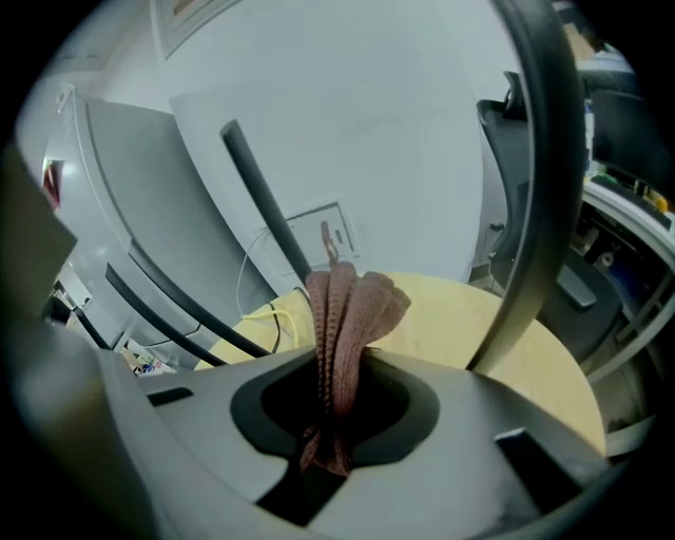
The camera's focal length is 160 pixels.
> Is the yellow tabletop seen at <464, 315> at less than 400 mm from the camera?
Yes
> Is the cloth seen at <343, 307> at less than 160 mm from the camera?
Yes
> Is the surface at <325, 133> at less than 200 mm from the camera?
No
